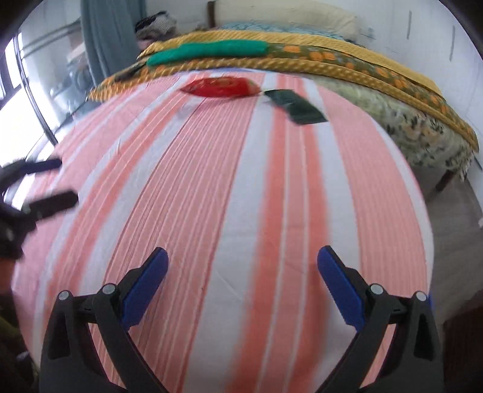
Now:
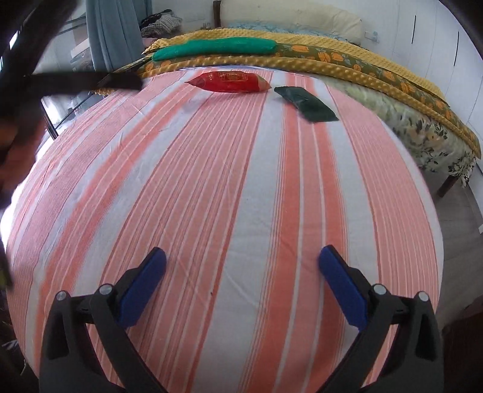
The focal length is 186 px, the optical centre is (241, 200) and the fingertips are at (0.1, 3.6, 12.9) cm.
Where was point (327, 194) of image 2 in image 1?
[313, 195]
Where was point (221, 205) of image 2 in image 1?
[210, 208]
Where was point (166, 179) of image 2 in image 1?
[161, 184]
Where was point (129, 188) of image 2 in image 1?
[128, 194]
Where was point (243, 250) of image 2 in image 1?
[230, 250]
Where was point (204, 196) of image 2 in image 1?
[195, 200]
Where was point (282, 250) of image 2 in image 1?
[266, 248]
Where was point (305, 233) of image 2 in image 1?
[288, 233]
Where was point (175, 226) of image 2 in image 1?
[169, 229]
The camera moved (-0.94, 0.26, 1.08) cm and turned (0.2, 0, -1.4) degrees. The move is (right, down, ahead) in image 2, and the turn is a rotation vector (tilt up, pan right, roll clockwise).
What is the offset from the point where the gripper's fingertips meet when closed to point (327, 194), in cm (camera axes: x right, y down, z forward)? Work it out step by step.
Match in image 1: (313, 195)
Lens distortion: too large to triangulate
Estimated depth ≈ 13.8 cm
Right of the camera ≈ 7.0 cm
Down from the camera ≈ -0.4 cm
Offset = (right, down, depth) − fingertips = (7.0, -0.4, 13.8) − (0.1, 3.6, 12.9) = (6.9, -4.0, 0.9) cm
Between the fingers? no
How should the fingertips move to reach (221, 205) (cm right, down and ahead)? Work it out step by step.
Match in image 1: (210, 208)
Lens distortion: small
Without the rotation = (210, 208) rotated by (-0.2, 0, 1.4) degrees = (210, 208)
Shift in x = 210 − 221 = -11 px
Pixels from centre = 210 − 241 = -31 px
Depth = (focal length × move right − pixels from centre × move ahead) / shift = (186 × (-0.94) − (-31) × 1.08) / (-11) = (-174.84 − (-33.48)) / (-11) = -141.36 / (-11) = 12.9 cm
Right of the camera = (x − centre x) × depth / focal length = (221 − 241) × 12.9 / 186 = -1.4 cm
Down from the camera = (y − centre y) × depth / focal length = (205 − 200) × 12.9 / 186 = 0.3 cm
Offset = (right, down, depth) − fingertips = (-1.4, 0.3, 12.9) − (0.1, 3.6, 12.9) = (-1.5, -3.3, 0.0) cm
Between the fingers? no
